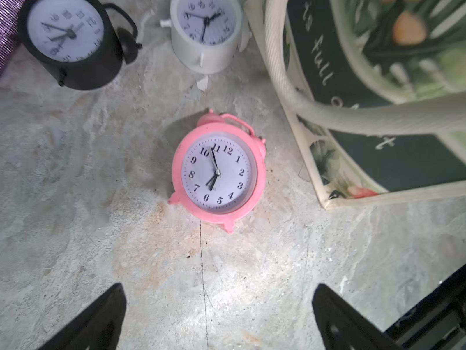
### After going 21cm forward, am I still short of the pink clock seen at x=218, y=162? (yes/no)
No.

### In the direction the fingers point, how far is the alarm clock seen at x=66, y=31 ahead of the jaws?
Approx. 18.7cm.

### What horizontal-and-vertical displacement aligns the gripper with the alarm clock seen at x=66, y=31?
That's 16.0cm to the left and 12.5cm up.

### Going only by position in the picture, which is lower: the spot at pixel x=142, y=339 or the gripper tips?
In the picture, the spot at pixel x=142, y=339 appears lower than the gripper tips.

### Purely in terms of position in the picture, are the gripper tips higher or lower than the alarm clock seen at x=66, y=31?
The gripper tips are lower in the picture.

